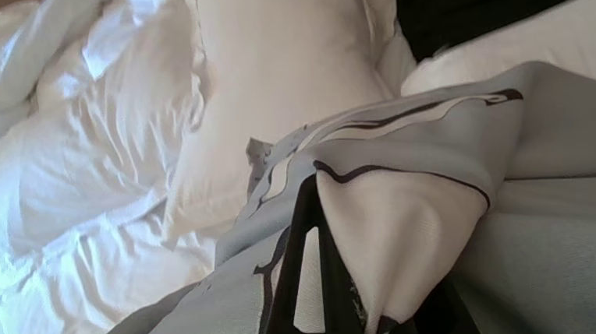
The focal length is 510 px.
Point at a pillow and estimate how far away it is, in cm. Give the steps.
Pixel: (280, 9)
Edges: (207, 78), (385, 88)
Apparent size = √((385 − 207)² + (88 − 78)²) = 178 px
True size ≈ 31.3 cm
Distance = focal length × true size / apparent size = 510 × 31.3 / 178 = 89.7 cm
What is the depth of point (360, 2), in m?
0.947
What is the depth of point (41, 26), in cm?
142.9
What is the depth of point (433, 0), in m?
0.918
